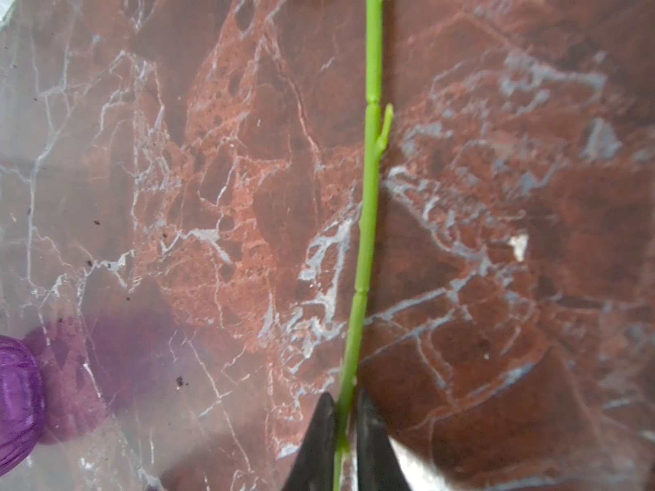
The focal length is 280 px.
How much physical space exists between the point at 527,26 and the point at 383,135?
0.045 m

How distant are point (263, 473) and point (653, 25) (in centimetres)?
18.4

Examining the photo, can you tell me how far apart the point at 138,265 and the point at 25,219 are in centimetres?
16.9

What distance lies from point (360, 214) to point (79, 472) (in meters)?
0.280

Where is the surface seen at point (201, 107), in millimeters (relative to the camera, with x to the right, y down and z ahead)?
(-59, -60, 134)

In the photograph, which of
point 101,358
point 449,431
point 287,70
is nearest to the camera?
point 449,431

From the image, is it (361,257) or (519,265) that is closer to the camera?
(519,265)

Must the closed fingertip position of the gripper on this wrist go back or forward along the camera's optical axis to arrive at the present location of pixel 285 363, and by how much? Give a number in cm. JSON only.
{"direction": "forward", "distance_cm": 2.0}

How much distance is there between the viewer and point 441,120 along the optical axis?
82 millimetres

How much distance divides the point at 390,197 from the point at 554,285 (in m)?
0.051

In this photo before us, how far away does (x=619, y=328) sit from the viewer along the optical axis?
2.48 inches

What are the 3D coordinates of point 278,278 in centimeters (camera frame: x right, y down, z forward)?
(-2.0, 1.3, 11.4)

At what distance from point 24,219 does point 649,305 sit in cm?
37.9

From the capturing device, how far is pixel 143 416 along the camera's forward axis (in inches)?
6.59

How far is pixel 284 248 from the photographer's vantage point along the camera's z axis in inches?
4.44

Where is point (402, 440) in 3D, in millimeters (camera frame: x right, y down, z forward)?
(25, 61, 91)

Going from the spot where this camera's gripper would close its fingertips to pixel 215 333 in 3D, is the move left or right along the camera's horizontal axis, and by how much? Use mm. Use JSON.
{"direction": "left", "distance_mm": 59}

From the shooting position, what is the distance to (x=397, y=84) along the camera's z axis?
88 millimetres

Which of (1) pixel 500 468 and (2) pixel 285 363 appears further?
(2) pixel 285 363

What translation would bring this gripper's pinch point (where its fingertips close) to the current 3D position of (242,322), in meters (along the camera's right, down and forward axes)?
(-0.044, -0.019, 0.031)

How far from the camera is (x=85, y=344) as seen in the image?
200mm

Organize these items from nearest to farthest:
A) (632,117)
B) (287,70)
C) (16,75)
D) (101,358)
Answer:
1. (632,117)
2. (287,70)
3. (101,358)
4. (16,75)

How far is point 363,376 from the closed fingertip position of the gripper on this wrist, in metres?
0.011

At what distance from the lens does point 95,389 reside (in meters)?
0.195

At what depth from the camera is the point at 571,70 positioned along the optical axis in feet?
0.217

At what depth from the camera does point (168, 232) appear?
0.150m

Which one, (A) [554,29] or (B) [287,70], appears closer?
(A) [554,29]
